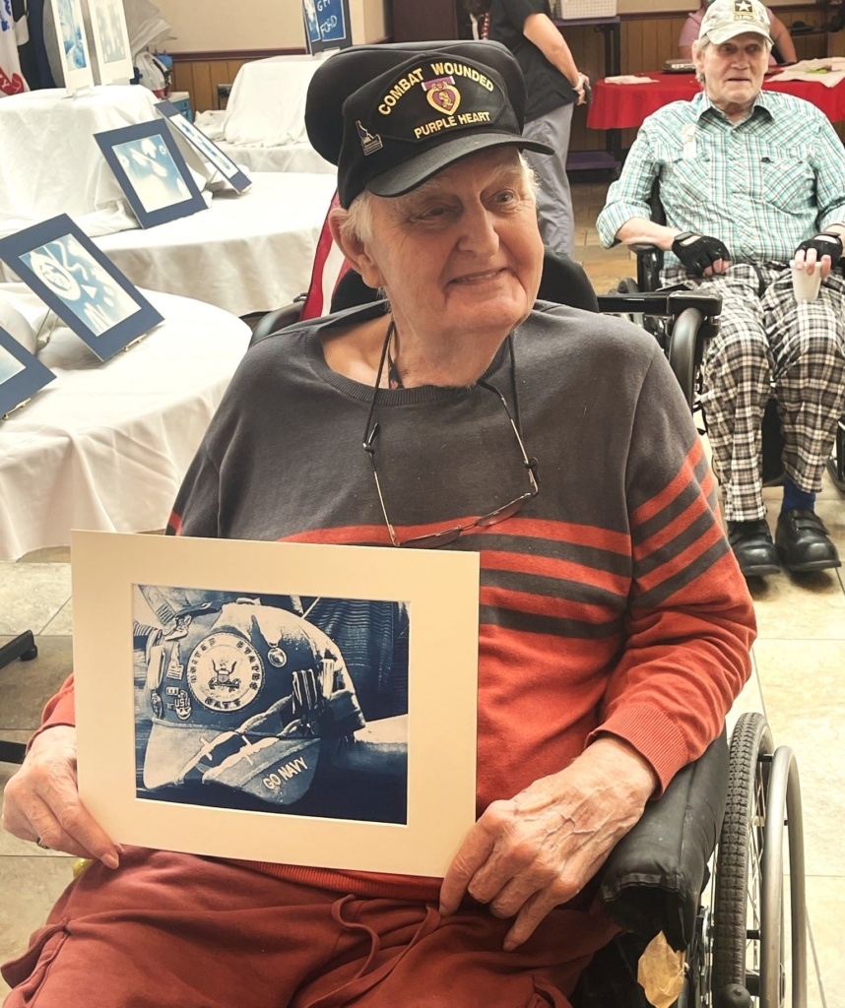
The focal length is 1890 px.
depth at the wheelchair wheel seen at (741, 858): 1.82 meters.
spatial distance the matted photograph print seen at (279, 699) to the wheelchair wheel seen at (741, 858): 0.48 meters.
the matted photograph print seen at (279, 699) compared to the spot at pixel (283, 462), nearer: The matted photograph print seen at (279, 699).
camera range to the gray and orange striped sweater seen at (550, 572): 1.89 meters.
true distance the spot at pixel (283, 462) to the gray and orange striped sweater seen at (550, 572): 0.32 meters.
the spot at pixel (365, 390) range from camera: 1.99 meters.
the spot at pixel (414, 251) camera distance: 1.91 meters.
